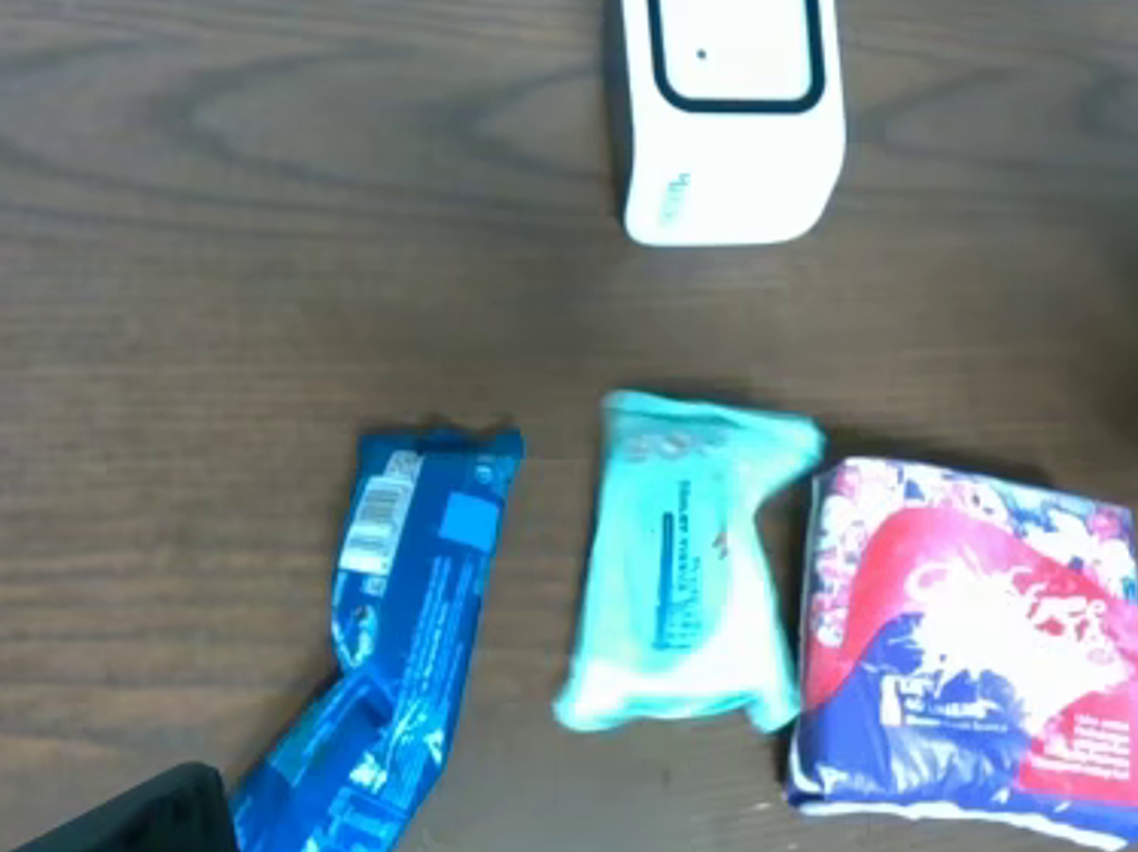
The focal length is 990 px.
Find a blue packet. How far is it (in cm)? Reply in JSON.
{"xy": [330, 801], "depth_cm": 30.5}
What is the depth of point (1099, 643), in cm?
35.5
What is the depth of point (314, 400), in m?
0.377
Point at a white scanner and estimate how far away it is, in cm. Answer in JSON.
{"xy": [728, 111], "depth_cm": 38.5}
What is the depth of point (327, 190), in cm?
40.6
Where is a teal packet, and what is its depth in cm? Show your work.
Position in the image: (680, 637)
Endpoints: (675, 716), (719, 405)
Size in pixels = sqrt((719 - 675)^2 + (716 - 405)^2) = 314 px
Actual size ≈ 11.7 cm
Distance from the camera = focal length * actual size / size in pixels = 990 * 11.7 / 314 = 36.9 cm
